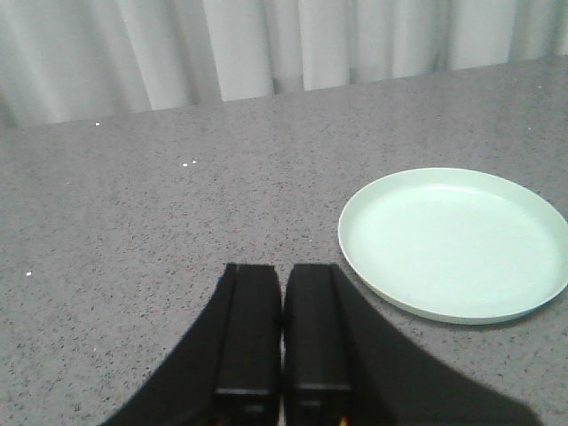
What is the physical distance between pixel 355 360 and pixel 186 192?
1.457 ft

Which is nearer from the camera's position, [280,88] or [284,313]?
[284,313]

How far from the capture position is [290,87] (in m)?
0.725

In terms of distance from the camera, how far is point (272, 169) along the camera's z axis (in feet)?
1.699

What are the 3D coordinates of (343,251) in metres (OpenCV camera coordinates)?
(0.048, 0.048, 0.359)

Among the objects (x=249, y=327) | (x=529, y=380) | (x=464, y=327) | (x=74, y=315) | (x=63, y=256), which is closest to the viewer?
(x=249, y=327)

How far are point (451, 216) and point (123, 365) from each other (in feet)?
0.995

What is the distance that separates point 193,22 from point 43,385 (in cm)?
52.4

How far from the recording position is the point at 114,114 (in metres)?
0.734

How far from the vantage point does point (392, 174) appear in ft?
1.436

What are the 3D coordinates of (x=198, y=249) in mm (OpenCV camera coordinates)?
(-83, 54, 417)

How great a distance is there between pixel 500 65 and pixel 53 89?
69.9cm

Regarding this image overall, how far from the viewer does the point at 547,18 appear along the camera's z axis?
2.169 ft

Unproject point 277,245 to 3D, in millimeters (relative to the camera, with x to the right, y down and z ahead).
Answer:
(-7, 49, 408)

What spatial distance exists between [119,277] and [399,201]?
27.6cm

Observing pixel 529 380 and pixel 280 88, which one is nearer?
pixel 529 380

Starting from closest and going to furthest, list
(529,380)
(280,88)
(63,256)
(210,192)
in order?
(529,380), (63,256), (210,192), (280,88)

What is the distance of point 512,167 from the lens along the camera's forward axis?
0.462 m

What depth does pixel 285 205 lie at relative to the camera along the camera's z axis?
17.97 inches

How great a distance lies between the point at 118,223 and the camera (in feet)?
1.538

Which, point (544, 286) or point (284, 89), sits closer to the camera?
point (544, 286)

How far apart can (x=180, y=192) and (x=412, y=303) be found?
0.291m

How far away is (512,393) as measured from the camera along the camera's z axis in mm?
271
